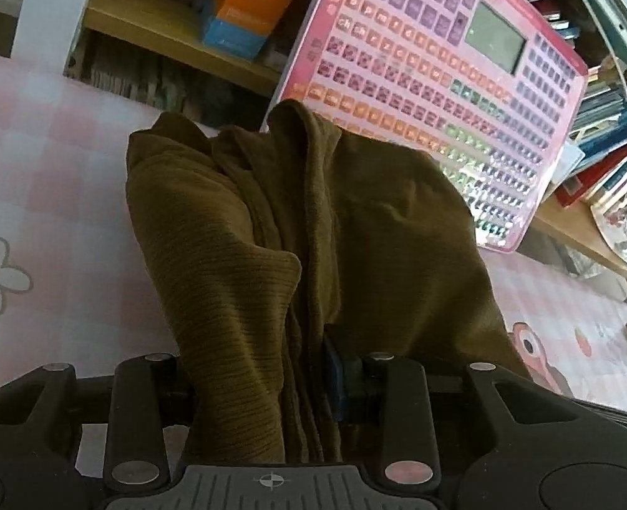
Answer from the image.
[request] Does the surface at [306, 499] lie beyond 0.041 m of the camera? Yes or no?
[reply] Yes.
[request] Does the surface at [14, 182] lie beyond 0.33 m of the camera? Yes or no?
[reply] No.
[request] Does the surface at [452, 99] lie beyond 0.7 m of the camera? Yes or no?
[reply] No.
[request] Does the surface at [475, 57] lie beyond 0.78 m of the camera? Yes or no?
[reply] No.
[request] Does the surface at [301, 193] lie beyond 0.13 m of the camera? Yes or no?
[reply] Yes.
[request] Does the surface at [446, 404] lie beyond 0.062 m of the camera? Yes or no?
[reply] Yes.
